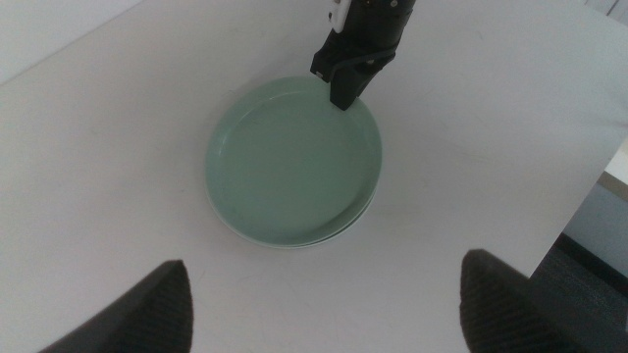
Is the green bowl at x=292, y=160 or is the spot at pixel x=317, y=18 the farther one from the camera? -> the spot at pixel x=317, y=18
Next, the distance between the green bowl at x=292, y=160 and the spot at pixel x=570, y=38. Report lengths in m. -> 0.419m
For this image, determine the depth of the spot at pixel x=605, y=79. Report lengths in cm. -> 56.0cm
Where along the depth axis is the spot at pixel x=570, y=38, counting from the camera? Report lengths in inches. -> 23.6in
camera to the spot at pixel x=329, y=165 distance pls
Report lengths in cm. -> 48.0cm
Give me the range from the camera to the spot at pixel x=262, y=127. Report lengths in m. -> 0.512m
